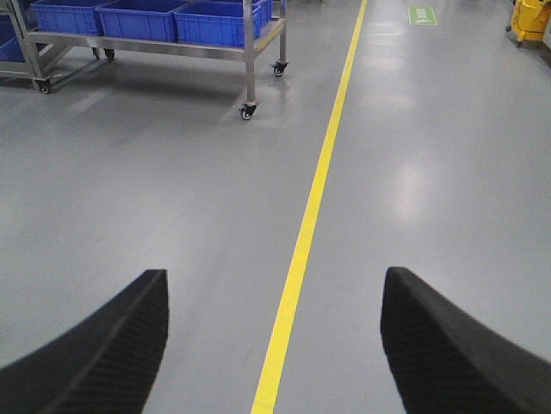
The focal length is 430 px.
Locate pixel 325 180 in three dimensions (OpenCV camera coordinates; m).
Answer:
(0.240, -0.056, 1.997)

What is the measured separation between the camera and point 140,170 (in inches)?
81.59

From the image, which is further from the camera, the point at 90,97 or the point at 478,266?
the point at 90,97

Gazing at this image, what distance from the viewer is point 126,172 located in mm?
2066

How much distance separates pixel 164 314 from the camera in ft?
0.378

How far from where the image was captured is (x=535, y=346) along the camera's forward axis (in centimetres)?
127.1

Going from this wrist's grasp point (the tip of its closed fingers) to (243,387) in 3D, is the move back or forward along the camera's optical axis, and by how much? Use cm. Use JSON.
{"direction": "forward", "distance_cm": 104.7}

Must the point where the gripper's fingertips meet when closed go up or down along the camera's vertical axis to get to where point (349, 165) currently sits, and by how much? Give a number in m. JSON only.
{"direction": "up", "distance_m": 0.166}

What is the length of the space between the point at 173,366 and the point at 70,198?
3.323 feet

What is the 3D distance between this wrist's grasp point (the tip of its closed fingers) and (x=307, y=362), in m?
1.202

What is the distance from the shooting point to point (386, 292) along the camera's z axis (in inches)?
4.67

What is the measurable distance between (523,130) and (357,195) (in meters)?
1.203

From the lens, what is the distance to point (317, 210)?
181.3 cm

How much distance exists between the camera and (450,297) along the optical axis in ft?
4.670

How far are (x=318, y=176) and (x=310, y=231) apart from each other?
410 millimetres

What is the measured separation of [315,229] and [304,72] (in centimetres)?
182.4

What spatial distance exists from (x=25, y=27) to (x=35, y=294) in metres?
1.929

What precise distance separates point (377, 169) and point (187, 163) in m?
0.938

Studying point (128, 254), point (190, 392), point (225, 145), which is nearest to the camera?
point (190, 392)

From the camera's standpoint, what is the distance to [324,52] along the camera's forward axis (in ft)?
11.722

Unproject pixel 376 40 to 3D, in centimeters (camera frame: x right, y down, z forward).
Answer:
(91.5, -137.1, 384.6)

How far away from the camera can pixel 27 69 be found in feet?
9.202

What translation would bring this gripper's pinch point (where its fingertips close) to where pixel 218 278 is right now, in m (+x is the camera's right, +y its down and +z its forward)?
(-0.199, 0.270, 1.374)

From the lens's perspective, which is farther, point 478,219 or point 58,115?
point 58,115

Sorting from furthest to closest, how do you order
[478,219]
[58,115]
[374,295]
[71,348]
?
[58,115], [478,219], [374,295], [71,348]

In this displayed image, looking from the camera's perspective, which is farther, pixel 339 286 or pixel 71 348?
pixel 339 286

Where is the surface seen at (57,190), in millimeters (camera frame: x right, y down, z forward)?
(-982, -11, 1937)
